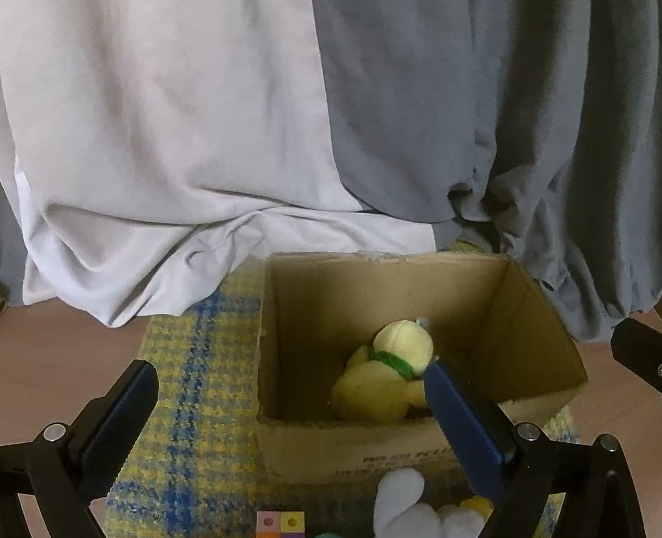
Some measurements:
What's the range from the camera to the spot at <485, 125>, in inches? 15.0 inches.
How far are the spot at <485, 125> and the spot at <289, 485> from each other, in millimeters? 471 millimeters.
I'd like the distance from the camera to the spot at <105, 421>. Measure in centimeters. 6.7 centimeters.
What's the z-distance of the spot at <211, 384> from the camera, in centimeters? 33.2 centimeters.
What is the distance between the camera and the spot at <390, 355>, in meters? 0.292 meters.
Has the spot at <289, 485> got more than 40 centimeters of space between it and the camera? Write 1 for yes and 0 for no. 0
